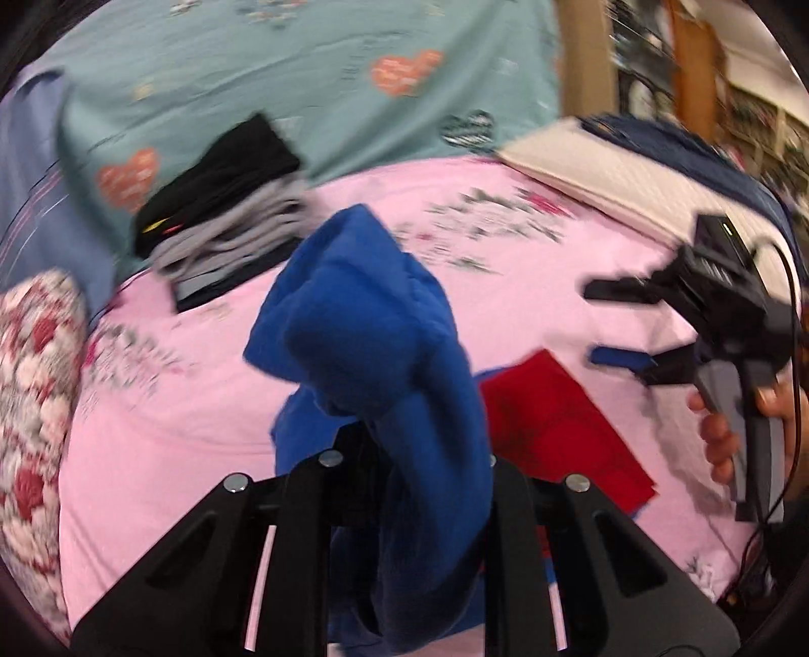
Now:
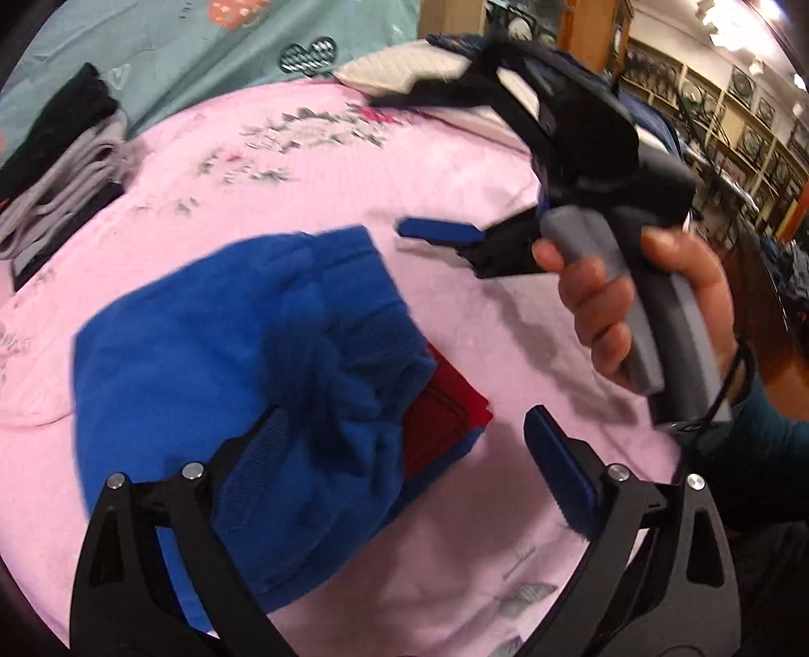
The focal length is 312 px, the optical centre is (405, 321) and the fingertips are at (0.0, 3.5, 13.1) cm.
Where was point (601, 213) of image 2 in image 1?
[733, 363]
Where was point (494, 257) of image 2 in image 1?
[656, 379]
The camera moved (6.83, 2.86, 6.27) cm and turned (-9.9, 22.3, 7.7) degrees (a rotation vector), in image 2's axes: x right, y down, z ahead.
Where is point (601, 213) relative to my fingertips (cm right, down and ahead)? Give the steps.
Same point in image 1: (733, 363)
Lens distortion: too large to triangulate
Estimated depth ≈ 12.0 cm
Right of the camera ≈ 9.3 cm
Down from the camera ≈ -5.2 cm
Offset = (right, down, depth) − fingertips = (9.3, -5.2, 12.0) − (0.0, 3.5, 13.1) = (9.3, -8.7, -1.1) cm
Between the fingers? no
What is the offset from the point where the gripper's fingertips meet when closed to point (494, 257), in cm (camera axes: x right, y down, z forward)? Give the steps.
Same point in image 1: (656, 379)
Lens distortion: too large to triangulate
Estimated depth ≈ 20.2 cm
Right of the camera ≈ 6.1 cm
Down from the camera ≈ -4.3 cm
Offset = (right, down, depth) − fingertips = (6.1, -4.3, 20.2) − (0.0, 3.5, 13.1) = (6.1, -7.8, 7.1) cm
Between the fingers? no
